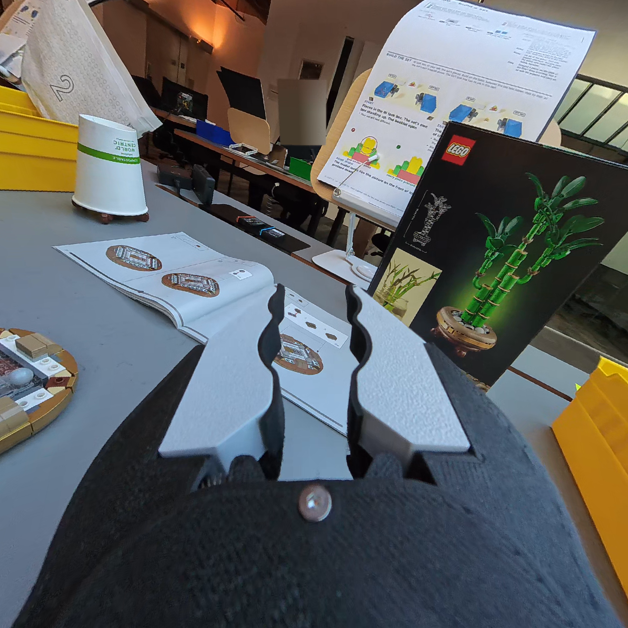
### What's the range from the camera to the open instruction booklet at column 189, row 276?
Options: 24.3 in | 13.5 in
13.5 in

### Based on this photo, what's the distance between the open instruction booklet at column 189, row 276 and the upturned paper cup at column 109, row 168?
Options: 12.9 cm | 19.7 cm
19.7 cm

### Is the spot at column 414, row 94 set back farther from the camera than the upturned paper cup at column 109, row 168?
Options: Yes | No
Yes

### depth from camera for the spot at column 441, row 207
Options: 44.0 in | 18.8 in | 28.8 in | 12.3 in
12.3 in

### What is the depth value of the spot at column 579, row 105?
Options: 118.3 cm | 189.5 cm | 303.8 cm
303.8 cm

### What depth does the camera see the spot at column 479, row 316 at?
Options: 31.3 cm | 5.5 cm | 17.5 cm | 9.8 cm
31.3 cm

